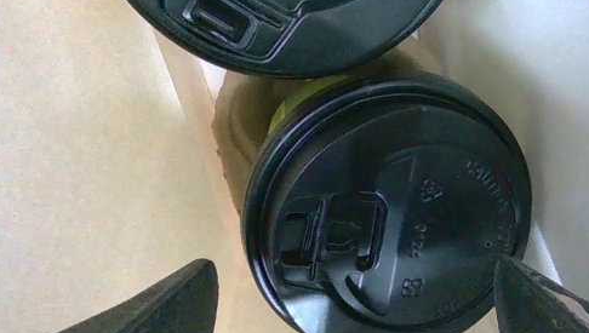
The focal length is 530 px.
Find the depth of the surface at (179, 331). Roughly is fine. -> 12 cm.
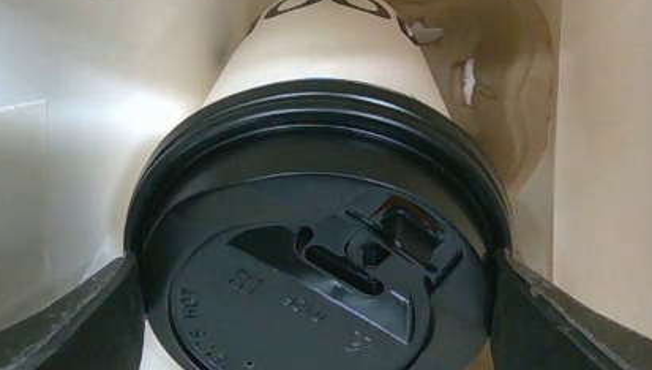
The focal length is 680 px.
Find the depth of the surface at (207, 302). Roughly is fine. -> 13 cm.
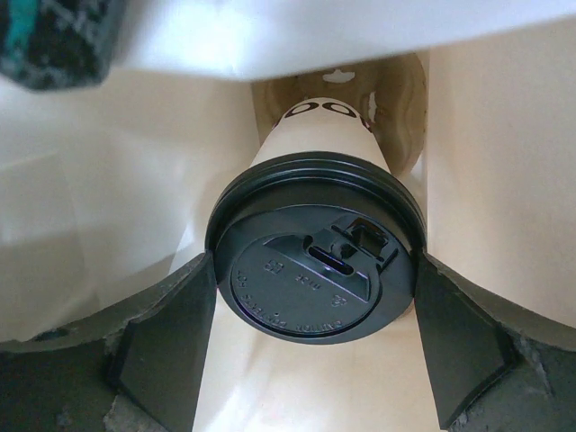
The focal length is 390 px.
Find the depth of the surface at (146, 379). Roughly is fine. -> 9 cm.
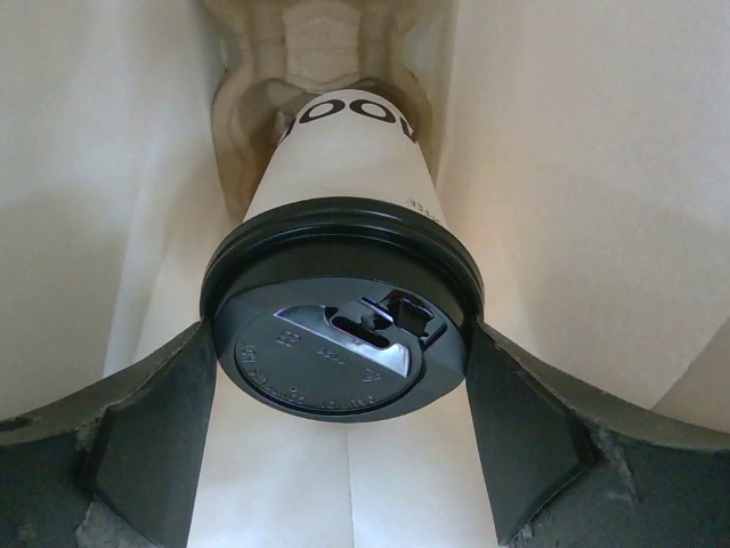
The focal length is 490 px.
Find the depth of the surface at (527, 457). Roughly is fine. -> 10 cm.
